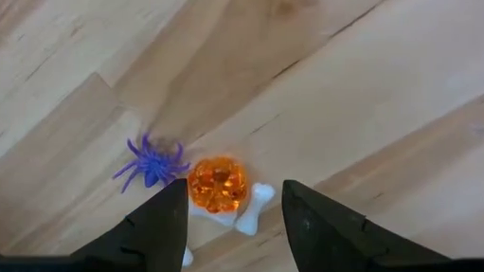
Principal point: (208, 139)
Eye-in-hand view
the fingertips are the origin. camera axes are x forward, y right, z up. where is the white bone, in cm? (2.5, 0.9, -1.2)
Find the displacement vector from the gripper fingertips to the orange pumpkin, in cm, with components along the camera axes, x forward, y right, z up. (1.3, -0.6, 0.1)
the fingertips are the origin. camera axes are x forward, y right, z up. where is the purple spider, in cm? (1.7, -3.4, 0.9)
